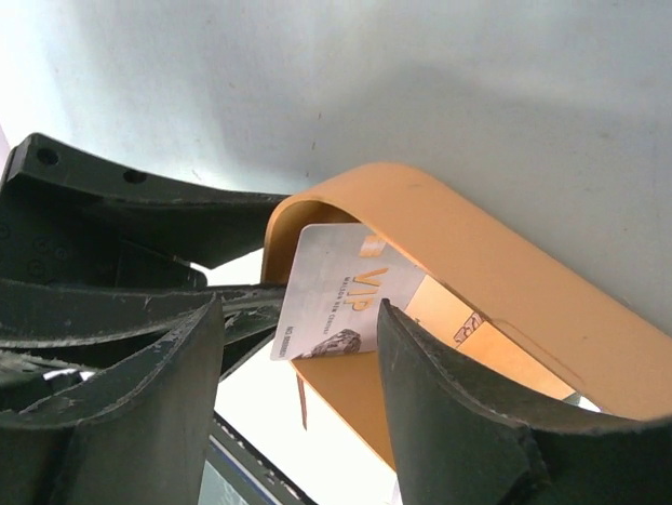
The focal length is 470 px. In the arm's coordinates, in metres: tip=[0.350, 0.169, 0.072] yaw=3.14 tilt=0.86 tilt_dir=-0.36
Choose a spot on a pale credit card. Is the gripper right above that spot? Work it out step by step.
Pale credit card: at (349, 269)
Where the gripper would land: (376, 264)
Error right in the image ≈ -0.005 m
Error up in the image ≈ -0.001 m
Image right, in the arm's axes = (cos(yaw), sin(yaw)) = (cos(3.14), sin(3.14)) = (-1.000, 0.002)
Image up, in the arm's axes = (-sin(yaw), cos(yaw)) = (-0.002, -1.000)
Move = error right × image right + error up × image up = -0.005 × (-1.000, 0.002) + (-0.001) × (-0.002, -1.000) = (0.005, 0.001) m
New position = tip + move = (0.350, 0.169) + (0.005, 0.001) = (0.355, 0.170) m
Length of the move = √(0.005² + 0.001²) = 0.005 m
Lined up (within 0.02 m)? 0.005 < 0.02, so yes
